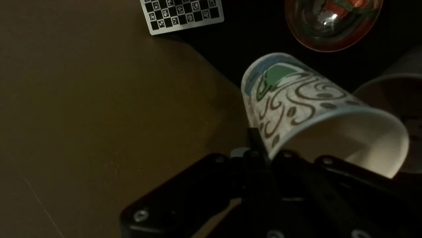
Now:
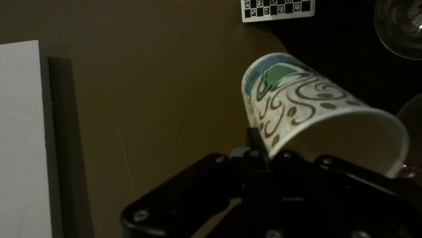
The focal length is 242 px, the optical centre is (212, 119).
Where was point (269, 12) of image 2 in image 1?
[178, 22]
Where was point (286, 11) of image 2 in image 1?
[196, 19]
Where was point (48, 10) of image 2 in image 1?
out of view
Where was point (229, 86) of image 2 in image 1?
[160, 106]
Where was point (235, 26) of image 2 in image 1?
[143, 39]
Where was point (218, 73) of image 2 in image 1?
[143, 95]
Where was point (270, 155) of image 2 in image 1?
on the gripper
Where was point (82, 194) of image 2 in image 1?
out of view
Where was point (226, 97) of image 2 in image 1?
[161, 119]
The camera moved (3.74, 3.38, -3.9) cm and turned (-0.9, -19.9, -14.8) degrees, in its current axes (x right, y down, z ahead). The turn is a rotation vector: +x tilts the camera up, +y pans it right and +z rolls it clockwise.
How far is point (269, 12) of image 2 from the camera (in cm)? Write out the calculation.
Match in image 1: (178, 22)
Lens distortion: small
Corrected for the turn = (178, 22) rotated by (0.9, 19.9, 14.8) degrees = (290, 20)
Shift in x = 290 - 269 = 21 px
Pixels from centre = 290 - 212 = 78 px
Depth = (focal length · move right - pixels from centre · move ahead) / shift = (242 · 3.74 - 78 · (-3.9)) / 21 = (905.08 - (-304.2)) / 21 = 1209.28 / 21 = 57.6 cm
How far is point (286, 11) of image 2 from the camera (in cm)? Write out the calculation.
Match in image 1: (196, 19)
Lens distortion: small
Corrected for the turn = (196, 19) rotated by (0.9, 19.9, 14.8) degrees = (310, 19)
Shift in x = 310 - 286 = 24 px
Pixels from centre = 310 - 212 = 98 px
Depth = (focal length · move right - pixels from centre · move ahead) / shift = (242 · 3.74 - 98 · (-3.9)) / 24 = (905.08 - (-382.2)) / 24 = 1287.28 / 24 = 53.6 cm
